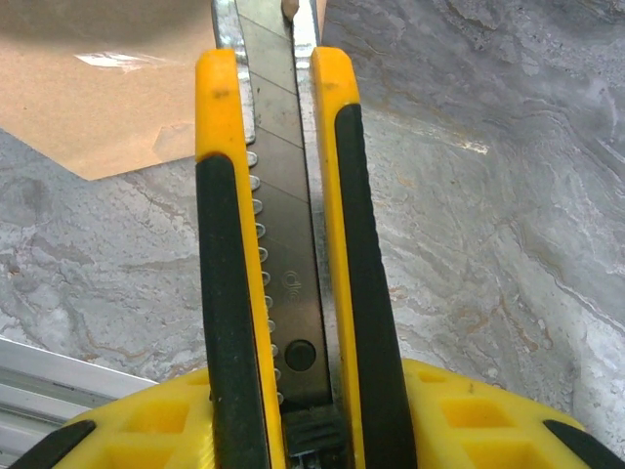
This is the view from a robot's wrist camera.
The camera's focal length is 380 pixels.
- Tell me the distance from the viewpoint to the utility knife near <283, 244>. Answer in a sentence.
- The utility knife near <283, 244> is at a depth of 7.8 centimeters.
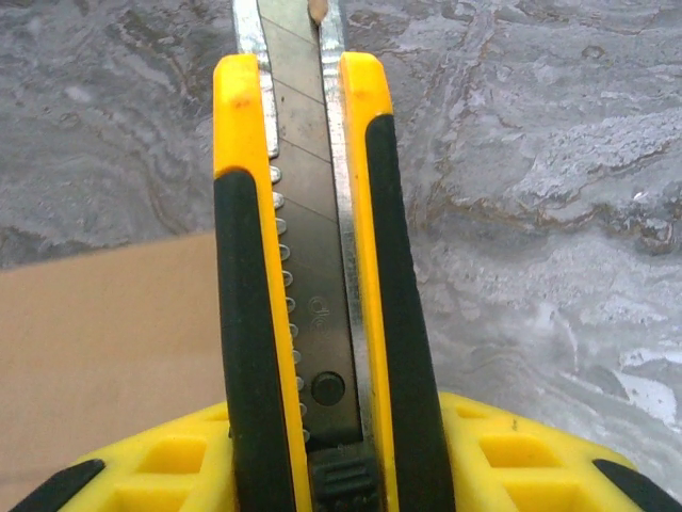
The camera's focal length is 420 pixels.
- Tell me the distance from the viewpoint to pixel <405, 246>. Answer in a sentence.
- Pixel <405, 246> is at a depth of 6.8 centimeters.
